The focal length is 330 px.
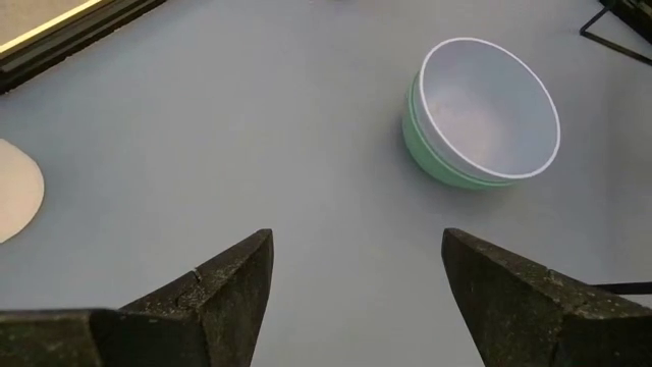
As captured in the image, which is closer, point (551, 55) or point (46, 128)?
point (46, 128)

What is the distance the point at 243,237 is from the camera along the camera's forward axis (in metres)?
0.312

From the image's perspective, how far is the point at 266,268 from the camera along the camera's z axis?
0.312ft

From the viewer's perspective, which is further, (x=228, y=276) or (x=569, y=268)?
(x=569, y=268)

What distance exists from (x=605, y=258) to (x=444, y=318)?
235 mm

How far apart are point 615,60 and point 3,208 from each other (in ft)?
2.567

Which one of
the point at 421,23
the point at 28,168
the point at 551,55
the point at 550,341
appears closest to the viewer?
the point at 550,341

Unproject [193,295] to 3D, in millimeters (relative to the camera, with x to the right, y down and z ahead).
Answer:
(-26, 21, 62)

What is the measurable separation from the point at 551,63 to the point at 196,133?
50.1 cm

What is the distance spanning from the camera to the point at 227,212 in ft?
1.035

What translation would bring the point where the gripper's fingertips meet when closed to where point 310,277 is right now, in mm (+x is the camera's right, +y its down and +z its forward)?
(-28, 68, 205)

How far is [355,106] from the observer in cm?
38.3

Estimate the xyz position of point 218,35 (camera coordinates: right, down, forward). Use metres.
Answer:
(-0.125, -0.172, 0.372)

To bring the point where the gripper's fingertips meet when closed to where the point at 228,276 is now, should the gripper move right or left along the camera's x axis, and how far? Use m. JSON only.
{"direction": "left", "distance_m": 0.032}

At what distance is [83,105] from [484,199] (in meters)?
0.435

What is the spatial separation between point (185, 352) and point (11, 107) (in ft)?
1.243

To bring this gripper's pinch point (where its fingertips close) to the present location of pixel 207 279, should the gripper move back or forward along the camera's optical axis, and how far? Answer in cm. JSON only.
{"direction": "back", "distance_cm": 4.0}

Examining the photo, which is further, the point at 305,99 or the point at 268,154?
the point at 305,99

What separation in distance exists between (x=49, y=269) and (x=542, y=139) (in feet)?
1.520

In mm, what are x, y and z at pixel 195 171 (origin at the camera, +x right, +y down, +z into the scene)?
(-130, -14, 320)

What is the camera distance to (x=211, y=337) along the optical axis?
0.062m

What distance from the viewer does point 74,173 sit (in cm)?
29.6

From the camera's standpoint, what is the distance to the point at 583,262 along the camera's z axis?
1.279 ft

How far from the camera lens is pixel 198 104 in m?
0.342

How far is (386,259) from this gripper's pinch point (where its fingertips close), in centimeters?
23.8

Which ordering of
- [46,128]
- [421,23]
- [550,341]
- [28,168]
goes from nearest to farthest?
1. [550,341]
2. [28,168]
3. [46,128]
4. [421,23]

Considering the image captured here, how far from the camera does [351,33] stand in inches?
16.34
